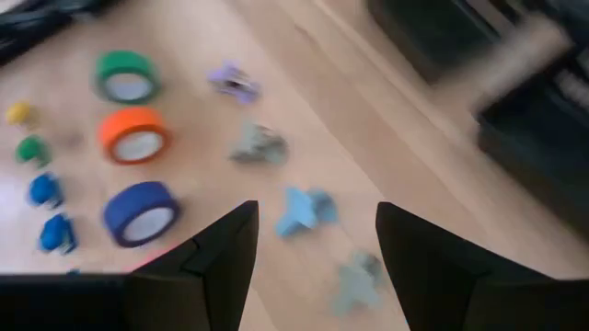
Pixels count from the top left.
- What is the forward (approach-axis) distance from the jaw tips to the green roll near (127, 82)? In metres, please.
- 0.251 metres
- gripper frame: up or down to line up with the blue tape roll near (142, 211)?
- down
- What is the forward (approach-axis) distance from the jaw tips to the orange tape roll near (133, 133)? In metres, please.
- 0.177 metres
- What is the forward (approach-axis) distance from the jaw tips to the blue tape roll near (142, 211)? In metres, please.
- 0.119 metres
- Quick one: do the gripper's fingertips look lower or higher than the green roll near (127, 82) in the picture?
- lower
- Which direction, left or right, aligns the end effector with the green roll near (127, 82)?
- left
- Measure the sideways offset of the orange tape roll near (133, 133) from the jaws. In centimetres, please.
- left 16.1 centimetres
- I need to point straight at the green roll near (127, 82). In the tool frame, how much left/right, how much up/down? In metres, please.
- left 0.198 metres, then up 0.026 metres
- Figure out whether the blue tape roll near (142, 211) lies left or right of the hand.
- left
